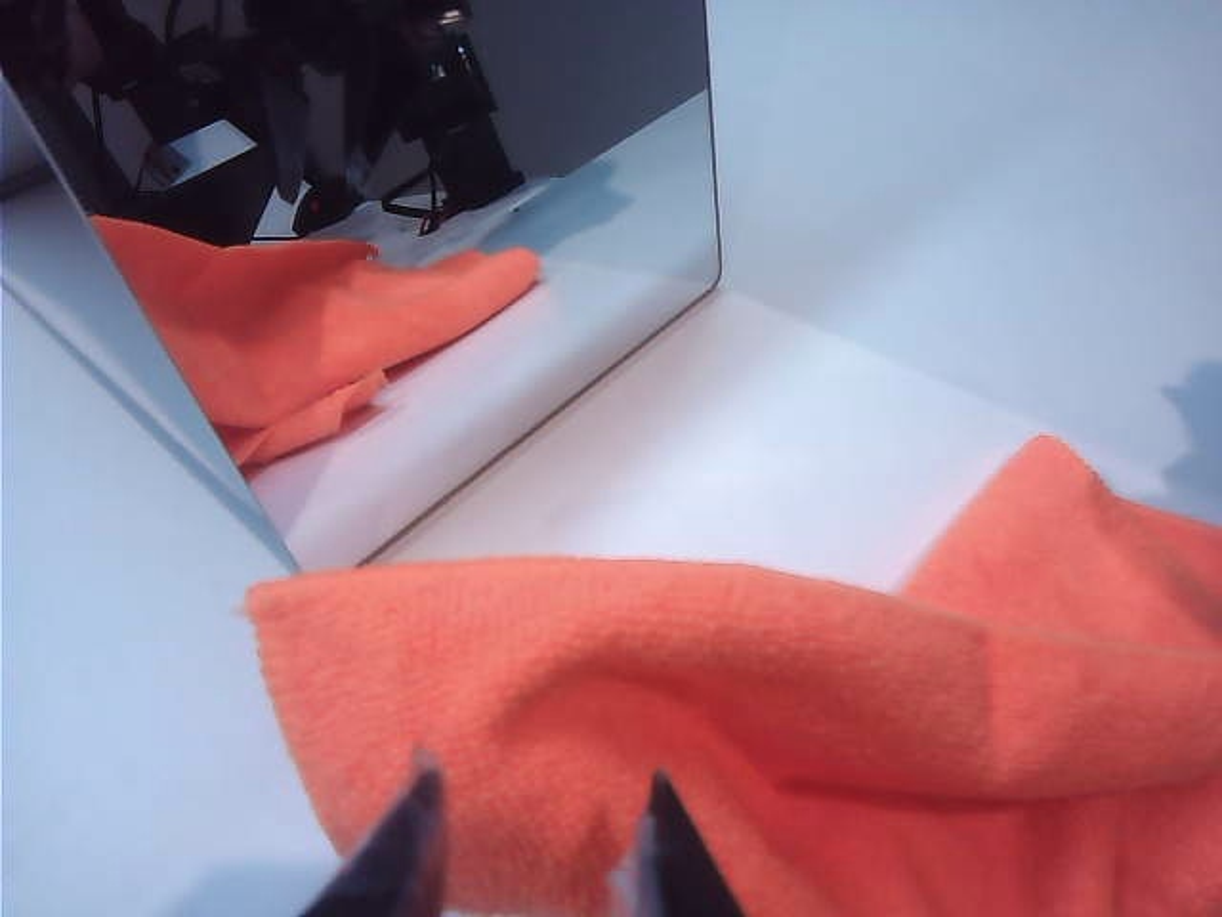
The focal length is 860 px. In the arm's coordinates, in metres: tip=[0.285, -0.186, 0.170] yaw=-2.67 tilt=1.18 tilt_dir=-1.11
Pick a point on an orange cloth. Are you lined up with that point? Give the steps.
Orange cloth: pixel (986, 740)
Spot straight below the gripper: (549, 896)
Error right in the image ~ 0.084 m
Error up in the image ~ 0.037 m
Image right, in the arm's axes = (cos(yaw), sin(yaw)) = (cos(-2.67), sin(-2.67)) = (-0.891, -0.454)
Image up, in the arm's axes = (-sin(yaw), cos(yaw)) = (0.454, -0.891)
Move = error right * image right + error up * image up = 0.084 * (-0.891, -0.454) + 0.037 * (0.454, -0.891) = (-0.058, -0.071) m
Target = tip + move = (0.285, -0.186) + (-0.058, -0.071) = (0.227, -0.257) m
Length of the move = sqrt((-0.058)**2 + (-0.071)**2) = 0.092 m
Lined up (within 0.02 m)? 0.092 >= 0.02, so no
